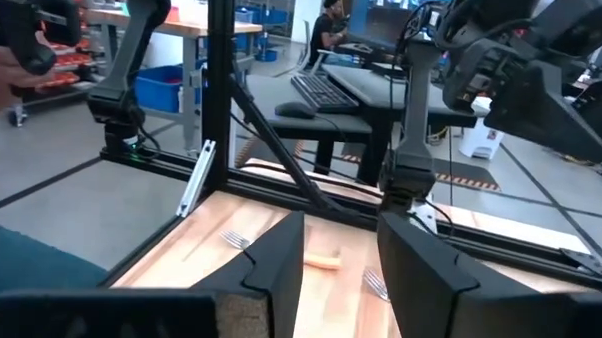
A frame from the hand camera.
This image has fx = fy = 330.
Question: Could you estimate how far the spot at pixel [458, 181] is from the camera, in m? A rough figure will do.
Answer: 2.81

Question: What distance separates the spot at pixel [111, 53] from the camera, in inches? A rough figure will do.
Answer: 84

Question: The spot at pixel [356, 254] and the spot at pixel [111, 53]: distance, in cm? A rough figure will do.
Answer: 227

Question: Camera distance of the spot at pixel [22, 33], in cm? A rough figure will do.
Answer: 41

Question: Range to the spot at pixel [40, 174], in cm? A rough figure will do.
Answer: 202

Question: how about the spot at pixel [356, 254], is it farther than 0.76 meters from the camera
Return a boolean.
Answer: false

